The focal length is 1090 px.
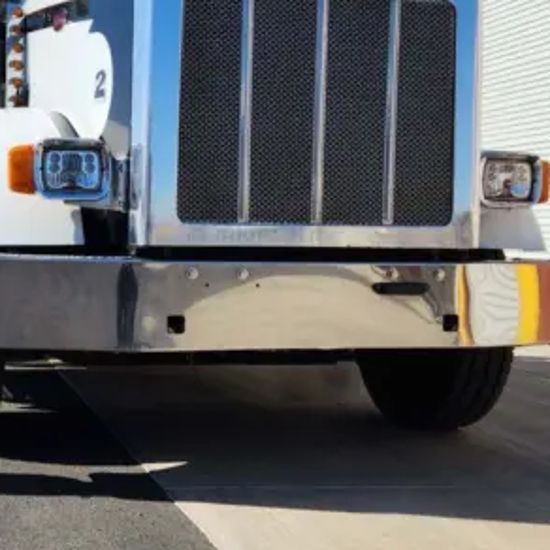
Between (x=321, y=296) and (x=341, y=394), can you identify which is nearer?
(x=321, y=296)

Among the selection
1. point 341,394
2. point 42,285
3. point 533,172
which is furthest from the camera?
point 341,394

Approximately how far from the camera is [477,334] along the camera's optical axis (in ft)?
15.3

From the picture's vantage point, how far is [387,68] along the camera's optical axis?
4.67 metres

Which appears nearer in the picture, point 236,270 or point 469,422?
point 236,270

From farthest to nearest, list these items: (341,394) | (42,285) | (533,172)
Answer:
(341,394), (533,172), (42,285)

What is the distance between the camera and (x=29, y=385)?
6900mm

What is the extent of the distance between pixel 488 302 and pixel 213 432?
1.70m

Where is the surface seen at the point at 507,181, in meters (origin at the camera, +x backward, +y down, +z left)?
(-5.07, -0.43, -1.07)

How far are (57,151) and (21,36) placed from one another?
1692 mm

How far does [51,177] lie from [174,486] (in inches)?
53.6

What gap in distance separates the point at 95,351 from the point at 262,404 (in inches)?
93.0

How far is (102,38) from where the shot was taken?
4836 millimetres

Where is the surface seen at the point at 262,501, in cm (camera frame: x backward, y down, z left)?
(-430, 90, 5)

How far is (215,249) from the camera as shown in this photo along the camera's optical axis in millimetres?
4524

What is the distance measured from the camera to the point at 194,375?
767 centimetres

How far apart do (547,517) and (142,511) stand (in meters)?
1.56

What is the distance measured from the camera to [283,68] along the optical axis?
452cm

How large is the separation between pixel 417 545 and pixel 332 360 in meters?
1.54

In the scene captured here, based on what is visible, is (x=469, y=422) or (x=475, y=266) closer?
(x=475, y=266)

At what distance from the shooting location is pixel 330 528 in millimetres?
3980

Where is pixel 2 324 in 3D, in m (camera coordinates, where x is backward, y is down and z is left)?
(-4.13, 0.19, 1.05)

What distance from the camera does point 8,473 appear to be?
454cm
